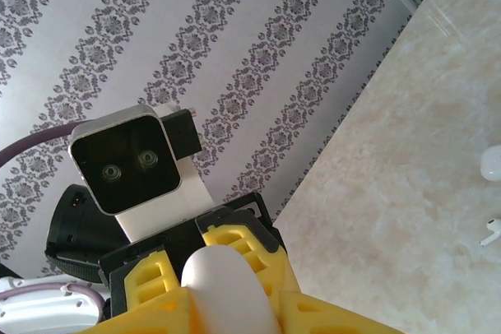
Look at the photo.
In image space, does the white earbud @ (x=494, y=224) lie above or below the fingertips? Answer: above
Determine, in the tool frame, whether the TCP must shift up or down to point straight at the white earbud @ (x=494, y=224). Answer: down
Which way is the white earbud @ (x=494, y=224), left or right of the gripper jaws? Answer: right
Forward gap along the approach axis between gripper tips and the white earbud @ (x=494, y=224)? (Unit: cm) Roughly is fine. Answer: 22
